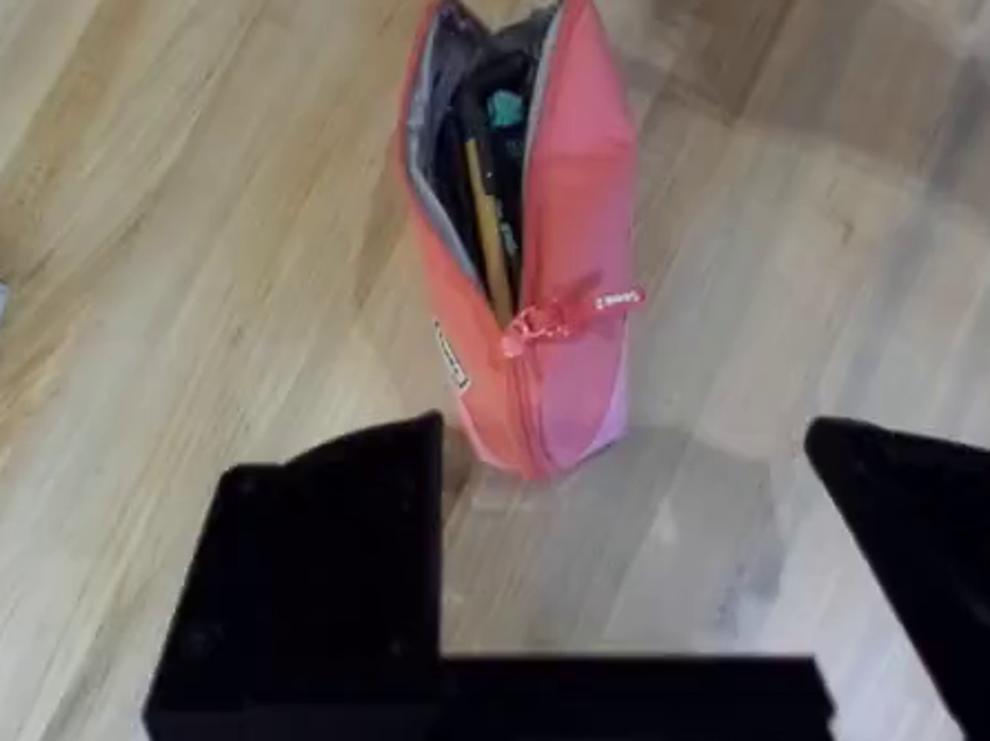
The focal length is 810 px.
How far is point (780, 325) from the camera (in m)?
0.413
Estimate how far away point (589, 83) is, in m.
0.364
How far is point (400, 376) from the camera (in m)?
0.425
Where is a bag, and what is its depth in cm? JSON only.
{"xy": [556, 209], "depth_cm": 34.9}
